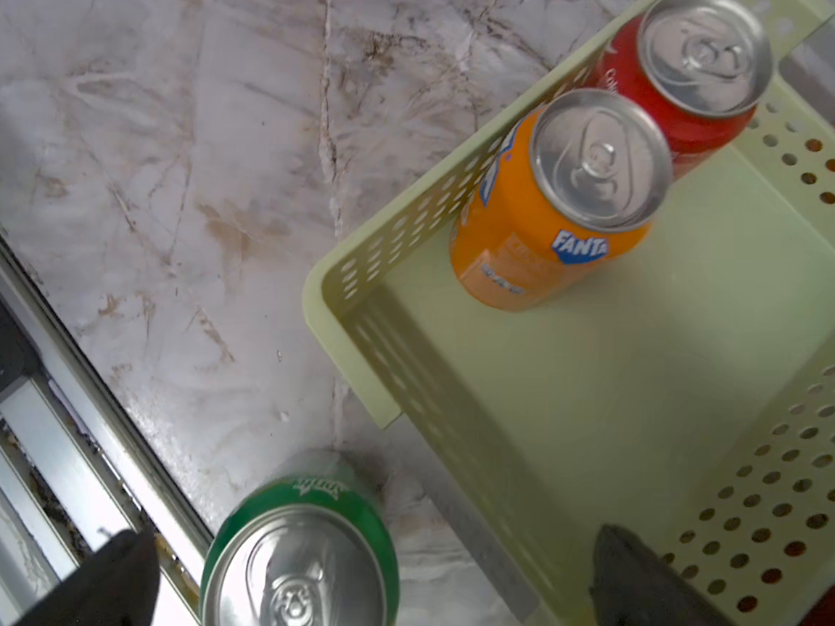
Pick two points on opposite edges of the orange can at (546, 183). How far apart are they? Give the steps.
Real span ≈ 6.0 cm
Edges: (513, 126), (596, 267)
Span in the image = √((596 − 513)² + (267 − 126)²) = 164 px
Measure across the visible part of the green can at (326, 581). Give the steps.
Real span ≈ 6.8 cm
Edges: (202, 581), (398, 581)
Span in the image = 398 − 202 = 196 px
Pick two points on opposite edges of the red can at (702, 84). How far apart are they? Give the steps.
Real span ≈ 5.8 cm
Edges: (639, 17), (744, 127)
Span in the image = √((744 − 639)² + (127 − 17)²) = 152 px
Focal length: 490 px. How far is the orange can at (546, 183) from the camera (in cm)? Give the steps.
Depth = focal length × real span / span in the image = 490 × 6.0 / 164 = 17.9 cm
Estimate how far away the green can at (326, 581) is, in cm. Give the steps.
Depth = focal length × real span / span in the image = 490 × 6.8 / 196 = 17.0 cm
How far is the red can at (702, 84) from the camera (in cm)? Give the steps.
Depth = focal length × real span / span in the image = 490 × 5.8 / 152 = 18.7 cm
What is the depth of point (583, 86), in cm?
22.8
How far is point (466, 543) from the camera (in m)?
0.18
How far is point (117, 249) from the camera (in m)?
0.28
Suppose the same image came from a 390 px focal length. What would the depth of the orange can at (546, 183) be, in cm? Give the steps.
Depth = focal length × real span / span in the image = 390 × 6.0 / 164 = 14.3 cm
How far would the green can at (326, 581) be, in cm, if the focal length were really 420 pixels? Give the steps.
Depth = focal length × real span / span in the image = 420 × 6.8 / 196 = 14.6 cm
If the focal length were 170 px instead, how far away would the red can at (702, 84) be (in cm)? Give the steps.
Depth = focal length × real span / span in the image = 170 × 5.8 / 152 = 6.5 cm
